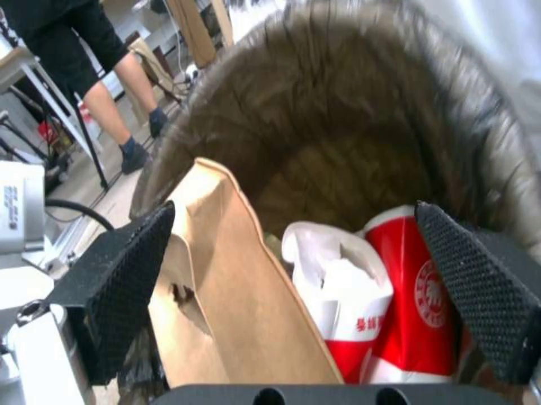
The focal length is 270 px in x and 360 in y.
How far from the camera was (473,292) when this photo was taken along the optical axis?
0.285ft

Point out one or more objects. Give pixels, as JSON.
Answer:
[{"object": "crushed white cup", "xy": [344, 292]}, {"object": "paper bag", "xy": [236, 304]}, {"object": "red cup", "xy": [417, 292]}]

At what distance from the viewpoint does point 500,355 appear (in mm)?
77
